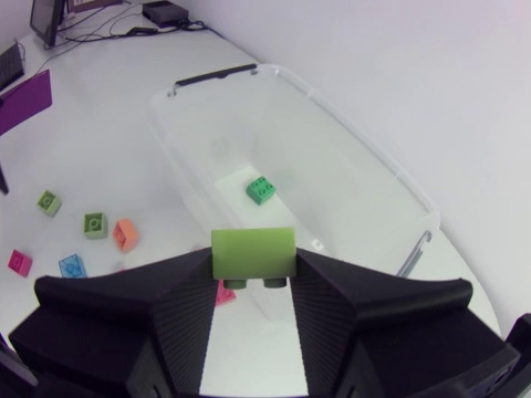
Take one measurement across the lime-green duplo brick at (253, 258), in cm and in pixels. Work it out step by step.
True size ≈ 1.9 cm
Edges: (253, 229), (254, 278)
Apparent size = sqrt((254 - 253)^2 + (278 - 229)^2) = 49 px
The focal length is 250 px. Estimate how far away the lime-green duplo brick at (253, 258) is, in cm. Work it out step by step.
Distance from the camera = focal length * true size / apparent size = 250 * 1.9 / 49 = 9.7 cm
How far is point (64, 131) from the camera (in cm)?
39.7
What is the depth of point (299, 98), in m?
0.29
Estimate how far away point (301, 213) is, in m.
0.37
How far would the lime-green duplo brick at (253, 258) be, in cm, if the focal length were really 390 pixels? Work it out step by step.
Distance from the camera = focal length * true size / apparent size = 390 * 1.9 / 49 = 15.1 cm
